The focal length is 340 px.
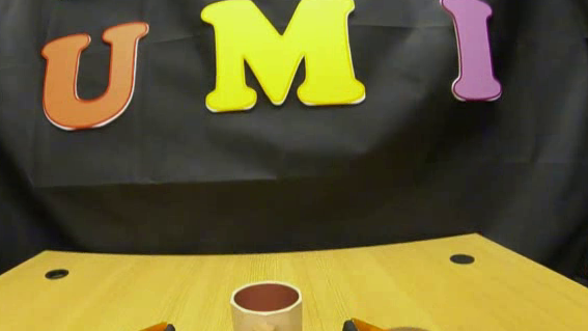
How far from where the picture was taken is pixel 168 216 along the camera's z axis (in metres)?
0.646

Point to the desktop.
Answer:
(514, 298)

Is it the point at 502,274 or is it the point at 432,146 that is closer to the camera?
the point at 502,274

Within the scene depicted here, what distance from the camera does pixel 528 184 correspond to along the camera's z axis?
2.208ft

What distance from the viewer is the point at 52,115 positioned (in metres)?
0.609

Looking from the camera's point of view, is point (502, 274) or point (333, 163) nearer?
point (502, 274)

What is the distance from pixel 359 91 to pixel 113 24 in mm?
586

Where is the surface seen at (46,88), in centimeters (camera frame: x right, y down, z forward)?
(-57.6, -22.4, 60.5)

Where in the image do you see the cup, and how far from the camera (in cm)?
[267, 328], 24.8 cm

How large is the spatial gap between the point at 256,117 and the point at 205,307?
1.353 ft

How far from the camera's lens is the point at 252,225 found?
0.664 meters

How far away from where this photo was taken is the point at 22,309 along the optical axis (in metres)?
0.332

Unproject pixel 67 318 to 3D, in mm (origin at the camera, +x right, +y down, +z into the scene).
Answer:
(-318, 242, 342)

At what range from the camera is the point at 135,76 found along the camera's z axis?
0.634 metres

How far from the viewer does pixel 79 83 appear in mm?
621

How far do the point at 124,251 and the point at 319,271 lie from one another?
0.434 metres

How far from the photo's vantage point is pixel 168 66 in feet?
2.101

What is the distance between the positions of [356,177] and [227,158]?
0.262m
